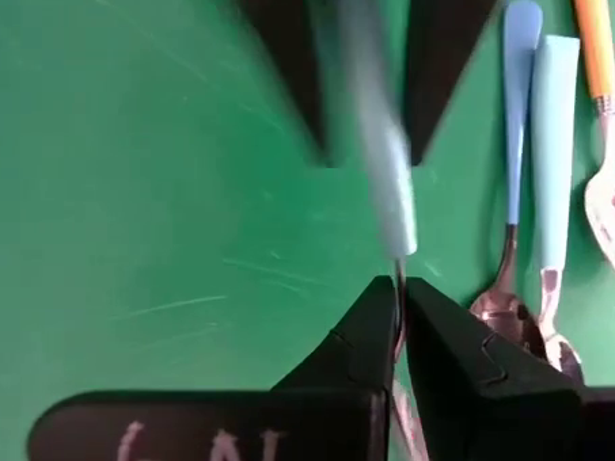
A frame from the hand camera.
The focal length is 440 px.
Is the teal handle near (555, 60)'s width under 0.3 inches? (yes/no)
no
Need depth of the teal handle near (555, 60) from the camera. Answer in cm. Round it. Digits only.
21
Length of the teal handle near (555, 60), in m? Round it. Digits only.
0.11
